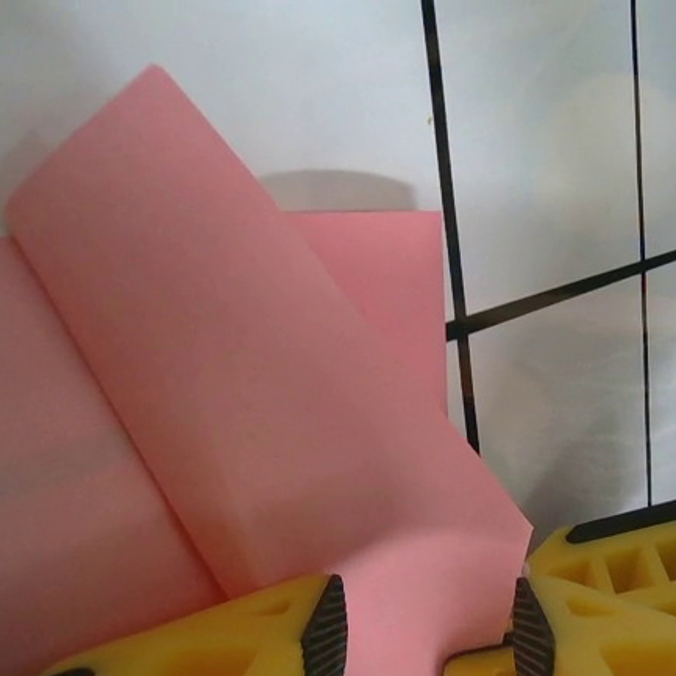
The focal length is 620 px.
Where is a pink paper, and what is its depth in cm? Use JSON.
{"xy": [303, 459], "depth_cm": 8.7}
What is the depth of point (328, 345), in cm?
8.6
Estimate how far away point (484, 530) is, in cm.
10.7
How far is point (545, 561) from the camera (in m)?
0.133
